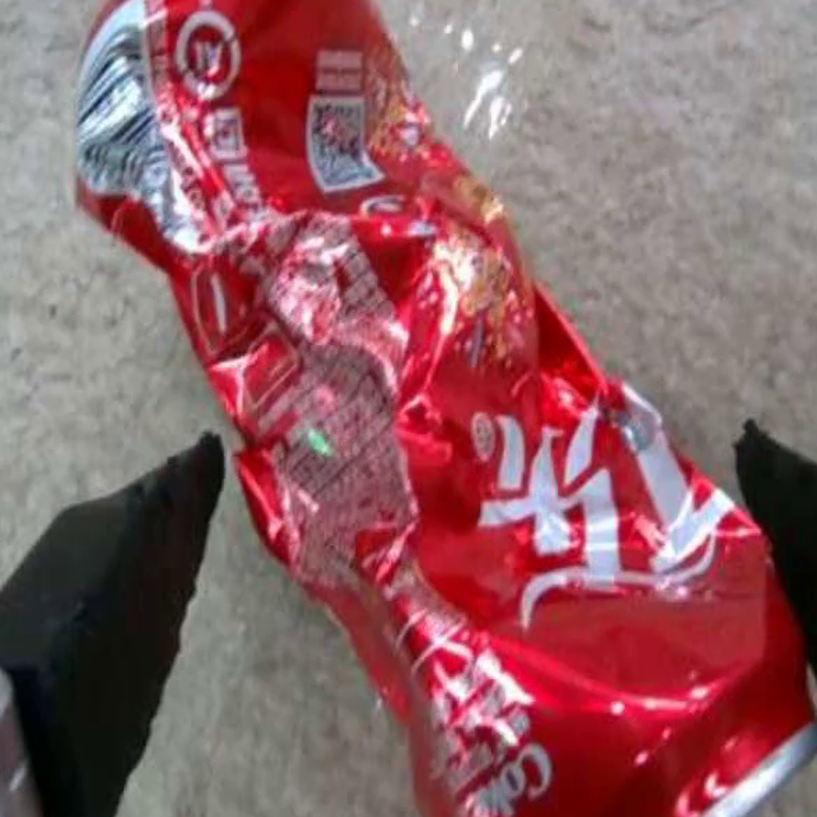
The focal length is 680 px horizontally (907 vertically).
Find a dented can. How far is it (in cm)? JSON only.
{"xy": [537, 528], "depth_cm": 9.9}
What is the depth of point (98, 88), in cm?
10.7
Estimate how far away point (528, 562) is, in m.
0.096
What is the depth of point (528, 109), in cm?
15.3
